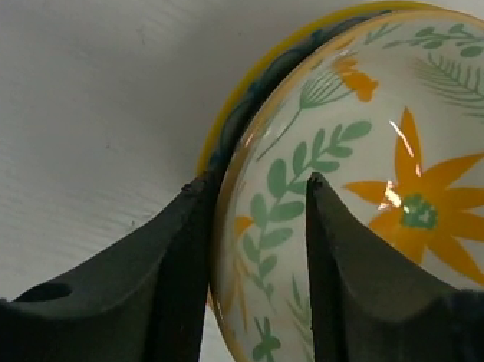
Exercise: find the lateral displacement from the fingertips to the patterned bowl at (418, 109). Right by 5 centimeters.
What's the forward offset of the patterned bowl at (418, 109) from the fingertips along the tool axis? Approx. 5 centimeters.
